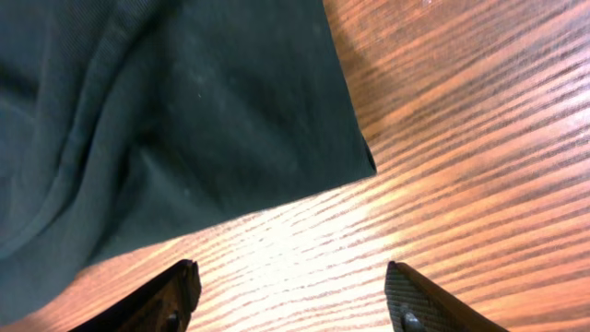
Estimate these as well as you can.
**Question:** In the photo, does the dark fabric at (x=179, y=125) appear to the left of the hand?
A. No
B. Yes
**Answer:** B

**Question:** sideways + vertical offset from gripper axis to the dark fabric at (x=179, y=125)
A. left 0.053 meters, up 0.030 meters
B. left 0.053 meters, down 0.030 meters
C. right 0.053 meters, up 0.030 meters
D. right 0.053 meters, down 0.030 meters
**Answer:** A

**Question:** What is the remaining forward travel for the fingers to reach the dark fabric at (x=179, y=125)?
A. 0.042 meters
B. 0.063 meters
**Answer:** B

